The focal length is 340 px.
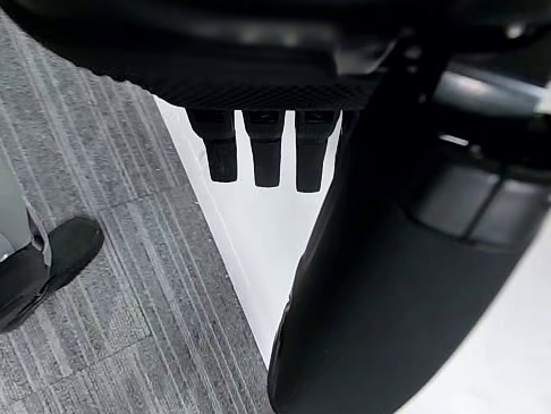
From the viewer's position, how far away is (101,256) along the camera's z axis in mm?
548

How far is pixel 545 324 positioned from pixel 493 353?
0.131 feet

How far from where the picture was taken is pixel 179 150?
0.604 metres

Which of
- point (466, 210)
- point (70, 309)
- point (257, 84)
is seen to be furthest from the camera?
point (70, 309)

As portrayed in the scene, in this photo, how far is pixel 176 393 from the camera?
0.554 m

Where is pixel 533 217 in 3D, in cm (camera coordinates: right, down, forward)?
(3.3, 0.1, 4.2)

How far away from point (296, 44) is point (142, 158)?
59.6 cm

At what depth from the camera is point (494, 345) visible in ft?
0.574

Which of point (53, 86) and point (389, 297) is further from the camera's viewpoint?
point (53, 86)

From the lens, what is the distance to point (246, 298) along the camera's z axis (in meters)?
0.568

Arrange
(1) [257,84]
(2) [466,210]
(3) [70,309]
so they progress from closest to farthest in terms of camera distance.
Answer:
(2) [466,210]
(1) [257,84]
(3) [70,309]

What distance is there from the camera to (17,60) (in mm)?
547

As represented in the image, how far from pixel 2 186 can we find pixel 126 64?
0.186m

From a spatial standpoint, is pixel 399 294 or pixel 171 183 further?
pixel 171 183

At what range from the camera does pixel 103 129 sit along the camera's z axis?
58.0 centimetres

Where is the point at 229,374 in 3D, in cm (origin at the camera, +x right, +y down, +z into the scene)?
(-7.9, 29.3, 58.7)

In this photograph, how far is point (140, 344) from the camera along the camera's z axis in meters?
0.546

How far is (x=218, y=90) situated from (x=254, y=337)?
23.84 inches

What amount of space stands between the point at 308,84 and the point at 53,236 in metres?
0.570

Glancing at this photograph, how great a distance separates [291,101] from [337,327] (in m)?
0.046

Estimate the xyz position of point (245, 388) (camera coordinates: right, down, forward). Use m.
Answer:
(-0.052, 0.320, 0.593)

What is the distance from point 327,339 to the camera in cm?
5.9

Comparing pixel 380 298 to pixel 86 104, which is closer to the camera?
pixel 380 298
